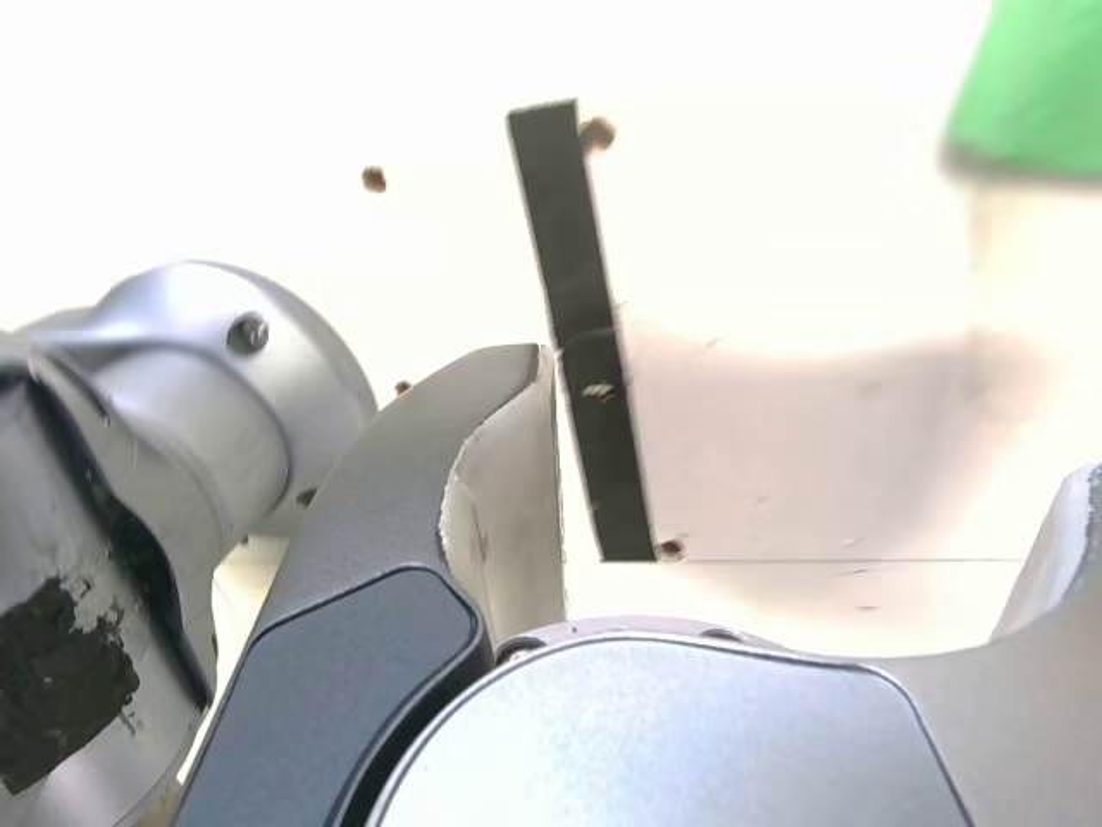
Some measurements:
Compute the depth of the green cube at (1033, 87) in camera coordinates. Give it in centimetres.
around 14.6 centimetres
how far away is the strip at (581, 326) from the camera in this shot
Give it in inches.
around 7.7 inches
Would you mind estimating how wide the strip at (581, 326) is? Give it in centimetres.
around 1.8 centimetres
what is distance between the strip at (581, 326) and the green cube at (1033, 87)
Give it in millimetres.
around 118 millimetres
